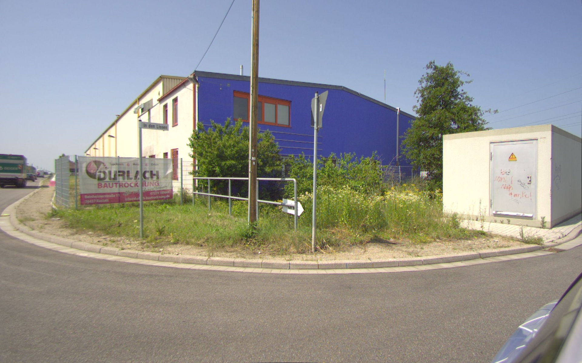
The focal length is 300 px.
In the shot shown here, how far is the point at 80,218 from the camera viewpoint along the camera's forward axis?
8880mm

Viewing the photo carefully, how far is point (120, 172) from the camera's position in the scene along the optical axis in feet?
39.0

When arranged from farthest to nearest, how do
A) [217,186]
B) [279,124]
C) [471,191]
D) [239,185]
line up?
[279,124], [239,185], [217,186], [471,191]

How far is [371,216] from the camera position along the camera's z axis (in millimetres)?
8520

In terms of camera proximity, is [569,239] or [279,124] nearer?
[569,239]

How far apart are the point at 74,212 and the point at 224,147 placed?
19.9 feet

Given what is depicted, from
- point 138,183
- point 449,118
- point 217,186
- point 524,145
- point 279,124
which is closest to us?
point 524,145

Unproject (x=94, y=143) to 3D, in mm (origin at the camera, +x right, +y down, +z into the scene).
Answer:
(-40493, -7012, 63366)

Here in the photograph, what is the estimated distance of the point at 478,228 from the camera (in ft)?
28.1

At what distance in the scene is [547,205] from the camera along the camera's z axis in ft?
28.2

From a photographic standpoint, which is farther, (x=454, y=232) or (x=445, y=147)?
(x=445, y=147)

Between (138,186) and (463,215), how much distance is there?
40.5 feet

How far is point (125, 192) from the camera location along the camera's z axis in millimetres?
11950

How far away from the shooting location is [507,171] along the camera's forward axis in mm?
9330

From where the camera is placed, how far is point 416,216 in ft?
26.1

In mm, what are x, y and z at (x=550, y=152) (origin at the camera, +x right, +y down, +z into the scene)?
(7453, -704, 8532)

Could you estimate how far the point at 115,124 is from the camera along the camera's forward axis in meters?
39.6

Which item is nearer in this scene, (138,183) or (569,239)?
(569,239)

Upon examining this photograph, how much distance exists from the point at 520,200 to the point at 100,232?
1188 centimetres

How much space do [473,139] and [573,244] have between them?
4043 mm

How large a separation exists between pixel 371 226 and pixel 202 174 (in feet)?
27.3

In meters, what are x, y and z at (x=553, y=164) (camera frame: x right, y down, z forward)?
(7.52, -0.37, 8.50)

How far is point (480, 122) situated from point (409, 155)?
18.7 ft
